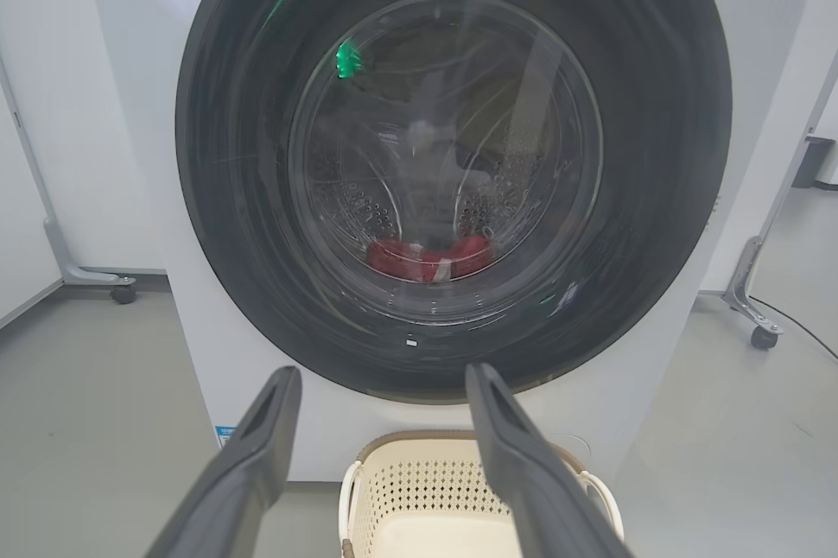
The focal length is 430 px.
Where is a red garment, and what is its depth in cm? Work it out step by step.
Pixel: (402, 260)
Edges: (367, 261), (492, 257)
Apparent size = sqrt((492 - 367)**2 + (261 - 257)**2) = 125 px
Real size ~ 14.7 cm
Distance = focal length * real size / apparent size = 430 * 14.7 / 125 = 50.6 cm
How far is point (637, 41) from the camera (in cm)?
31.4
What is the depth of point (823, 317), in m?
1.073
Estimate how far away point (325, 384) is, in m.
0.503
